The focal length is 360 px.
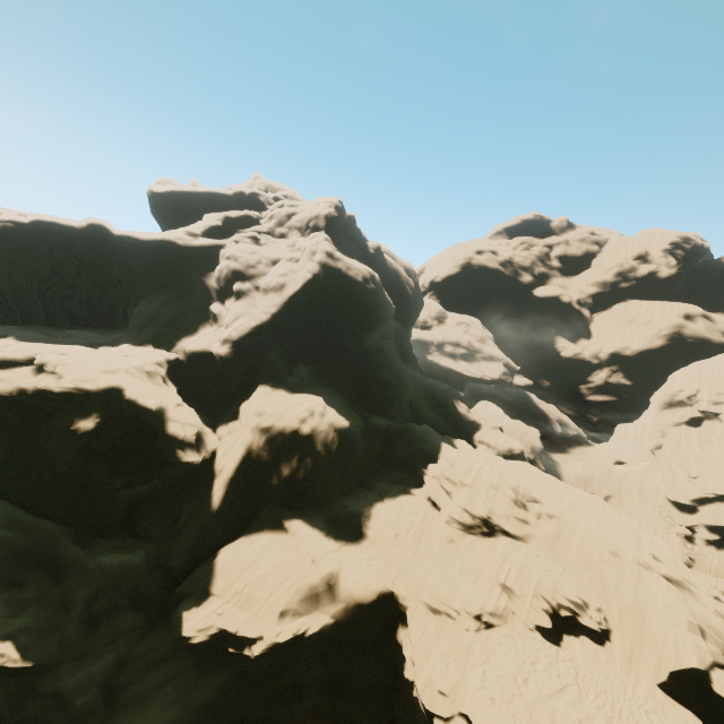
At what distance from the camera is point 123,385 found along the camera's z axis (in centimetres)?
2409

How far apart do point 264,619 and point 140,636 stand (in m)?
7.10

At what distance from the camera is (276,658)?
20406mm

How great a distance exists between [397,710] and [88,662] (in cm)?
1678

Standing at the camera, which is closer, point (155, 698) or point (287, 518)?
point (155, 698)

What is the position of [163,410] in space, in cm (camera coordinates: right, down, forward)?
(-1393, 337, 2541)

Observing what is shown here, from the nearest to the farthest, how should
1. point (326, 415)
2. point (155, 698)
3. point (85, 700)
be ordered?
1. point (85, 700)
2. point (155, 698)
3. point (326, 415)

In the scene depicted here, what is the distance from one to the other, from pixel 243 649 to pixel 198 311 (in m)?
31.2

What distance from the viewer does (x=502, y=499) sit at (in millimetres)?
28250

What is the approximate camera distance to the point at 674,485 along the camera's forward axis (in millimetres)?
52562

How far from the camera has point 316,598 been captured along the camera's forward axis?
70.2 ft

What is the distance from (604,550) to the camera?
78.9 ft

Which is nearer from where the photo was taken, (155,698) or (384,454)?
(155,698)

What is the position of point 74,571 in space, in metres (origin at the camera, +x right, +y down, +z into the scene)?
(-16.88, 12.30, 21.22)

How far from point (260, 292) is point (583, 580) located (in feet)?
121

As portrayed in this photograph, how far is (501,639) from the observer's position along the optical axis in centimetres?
1917

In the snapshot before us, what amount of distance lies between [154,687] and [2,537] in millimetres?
12074

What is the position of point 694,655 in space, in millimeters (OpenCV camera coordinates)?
(16237, 14356, 17703)

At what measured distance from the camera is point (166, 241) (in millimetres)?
41562

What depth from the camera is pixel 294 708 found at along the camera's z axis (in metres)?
20.1

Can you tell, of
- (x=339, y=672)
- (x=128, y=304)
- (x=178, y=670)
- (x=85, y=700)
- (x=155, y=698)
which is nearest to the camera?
(x=85, y=700)

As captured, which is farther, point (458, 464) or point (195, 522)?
point (458, 464)

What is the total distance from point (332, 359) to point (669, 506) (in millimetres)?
53109
